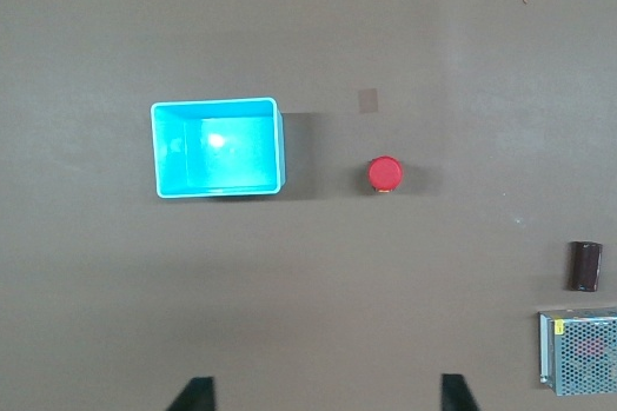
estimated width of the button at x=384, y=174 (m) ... 0.04
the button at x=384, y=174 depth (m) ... 0.52
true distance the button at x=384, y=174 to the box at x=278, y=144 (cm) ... 12
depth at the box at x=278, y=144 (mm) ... 517
